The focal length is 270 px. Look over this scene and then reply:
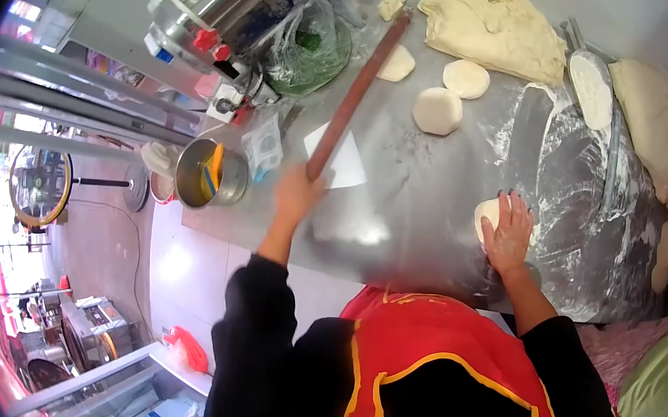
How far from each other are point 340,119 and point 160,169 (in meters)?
0.640

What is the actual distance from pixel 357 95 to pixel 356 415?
1.523ft

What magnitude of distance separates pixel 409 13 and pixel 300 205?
16.99 inches

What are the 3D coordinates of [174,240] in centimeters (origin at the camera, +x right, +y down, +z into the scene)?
(-111.6, 21.0, 163.0)

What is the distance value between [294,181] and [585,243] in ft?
2.122

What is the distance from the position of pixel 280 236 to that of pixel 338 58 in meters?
0.387

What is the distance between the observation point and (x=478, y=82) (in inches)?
18.04

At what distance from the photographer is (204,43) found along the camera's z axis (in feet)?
0.977

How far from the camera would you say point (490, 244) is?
440 millimetres

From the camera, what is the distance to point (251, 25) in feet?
1.546

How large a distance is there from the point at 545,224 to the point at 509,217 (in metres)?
0.109

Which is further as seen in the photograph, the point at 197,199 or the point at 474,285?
the point at 197,199

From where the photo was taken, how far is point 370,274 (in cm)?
54.6

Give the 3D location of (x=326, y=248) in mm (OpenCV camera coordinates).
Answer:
(-16, 86, 576)

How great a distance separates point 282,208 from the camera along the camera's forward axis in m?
0.417

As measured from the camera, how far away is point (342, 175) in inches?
21.70

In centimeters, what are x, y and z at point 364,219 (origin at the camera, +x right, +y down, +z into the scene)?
(6.0, 2.3, 53.9)

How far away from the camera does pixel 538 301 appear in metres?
0.331

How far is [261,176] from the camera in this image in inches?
22.78
